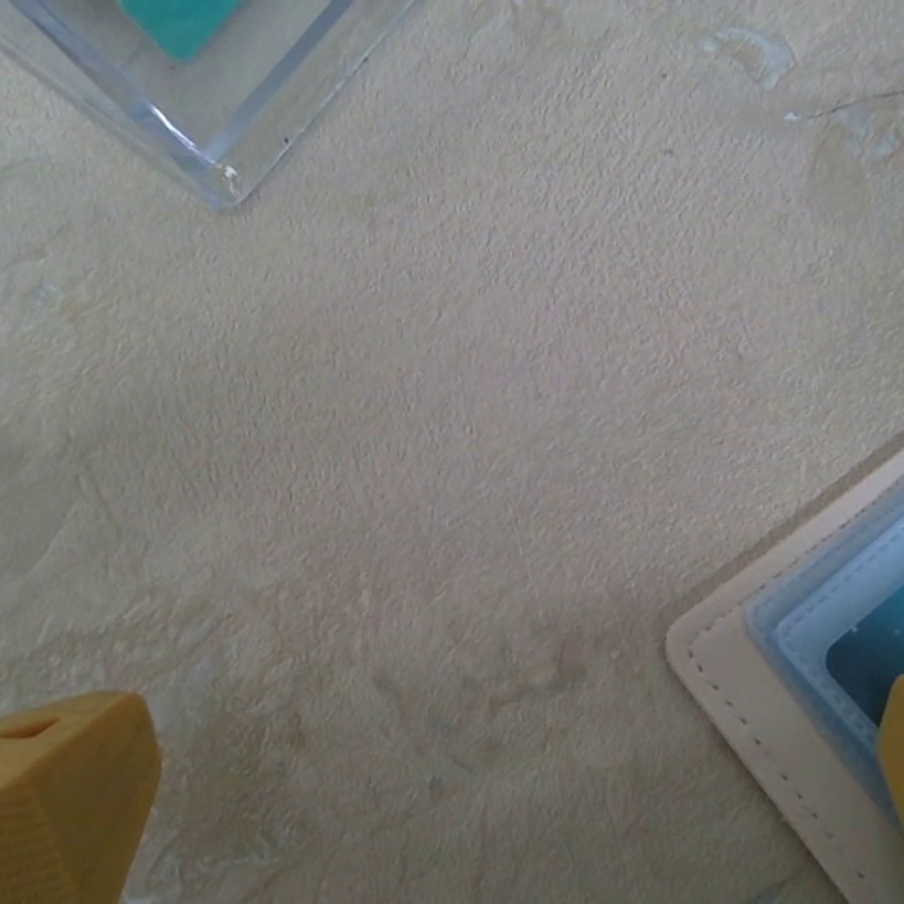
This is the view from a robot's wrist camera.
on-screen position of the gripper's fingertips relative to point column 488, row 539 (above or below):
below
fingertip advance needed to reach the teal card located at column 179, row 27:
0.065 m
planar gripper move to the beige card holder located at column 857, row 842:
0.048 m to the right, then 0.021 m down
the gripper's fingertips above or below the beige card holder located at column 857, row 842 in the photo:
above
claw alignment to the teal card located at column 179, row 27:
0.053 m to the left, then 0.081 m up
